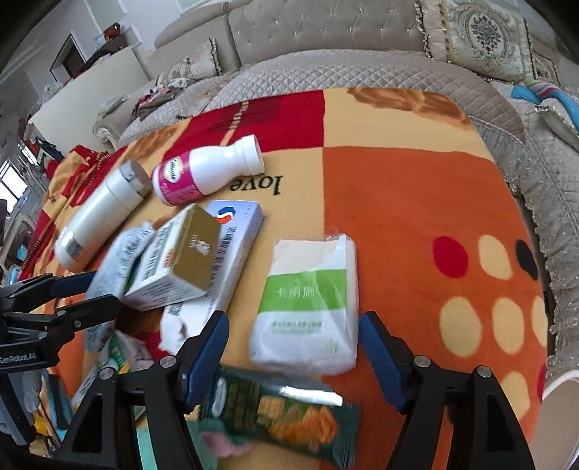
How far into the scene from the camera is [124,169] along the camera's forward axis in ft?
0.747

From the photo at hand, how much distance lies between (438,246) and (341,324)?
0.088m

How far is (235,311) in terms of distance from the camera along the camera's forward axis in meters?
0.146

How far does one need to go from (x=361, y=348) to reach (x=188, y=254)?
109 millimetres

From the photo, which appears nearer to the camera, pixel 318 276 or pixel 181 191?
pixel 318 276

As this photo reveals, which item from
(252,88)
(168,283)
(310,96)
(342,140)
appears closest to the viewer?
(168,283)

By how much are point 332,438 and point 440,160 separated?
0.758ft

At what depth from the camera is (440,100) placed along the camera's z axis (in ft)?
0.799

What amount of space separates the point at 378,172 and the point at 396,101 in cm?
16.6

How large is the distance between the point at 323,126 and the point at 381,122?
68mm

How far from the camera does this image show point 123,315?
0.170 metres

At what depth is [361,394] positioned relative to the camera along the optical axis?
0.098 meters

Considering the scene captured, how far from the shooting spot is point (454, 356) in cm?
9.2

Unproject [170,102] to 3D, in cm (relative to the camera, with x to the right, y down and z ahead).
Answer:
(-64.6, -74.4, 98.9)

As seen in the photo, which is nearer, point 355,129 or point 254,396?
point 254,396

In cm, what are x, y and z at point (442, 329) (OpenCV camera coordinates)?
(8.9, 5.3, 10.4)

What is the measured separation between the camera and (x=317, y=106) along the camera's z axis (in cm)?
28.4

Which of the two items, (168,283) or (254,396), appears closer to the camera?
(254,396)

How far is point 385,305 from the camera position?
0.403 feet

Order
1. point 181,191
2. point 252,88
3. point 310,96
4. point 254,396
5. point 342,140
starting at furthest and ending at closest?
1. point 252,88
2. point 310,96
3. point 342,140
4. point 181,191
5. point 254,396

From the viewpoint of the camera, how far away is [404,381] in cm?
6.0

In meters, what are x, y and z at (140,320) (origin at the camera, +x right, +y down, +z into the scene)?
(-0.132, 0.072, 0.162)

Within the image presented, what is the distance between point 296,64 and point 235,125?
0.772 meters
